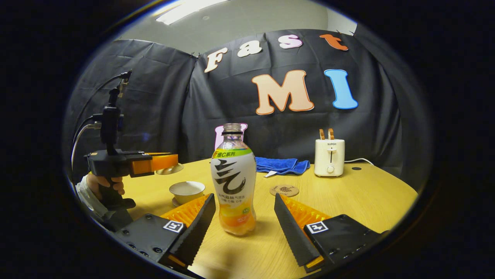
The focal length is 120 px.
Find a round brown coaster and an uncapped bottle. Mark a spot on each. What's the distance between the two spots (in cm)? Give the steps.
Round brown coaster: pixel (284, 190), depth ≈ 36.1 cm
Uncapped bottle: pixel (233, 182), depth ≈ 14.1 cm
Offset in the image plane ≈ 17.8 cm
Depth offset = 36.1 - 14.1 = 22.0 cm
Total distance = sqrt(offset in the image plane^2 + depth offset^2) = sqrt(17.8^2 + 22.0^2) = 28.3 cm
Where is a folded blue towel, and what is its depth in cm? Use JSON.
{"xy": [281, 164], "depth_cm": 61.8}
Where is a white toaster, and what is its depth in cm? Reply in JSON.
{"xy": [329, 157], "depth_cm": 40.3}
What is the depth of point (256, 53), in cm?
74.6
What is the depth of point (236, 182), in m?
0.142
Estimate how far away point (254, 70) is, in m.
0.772
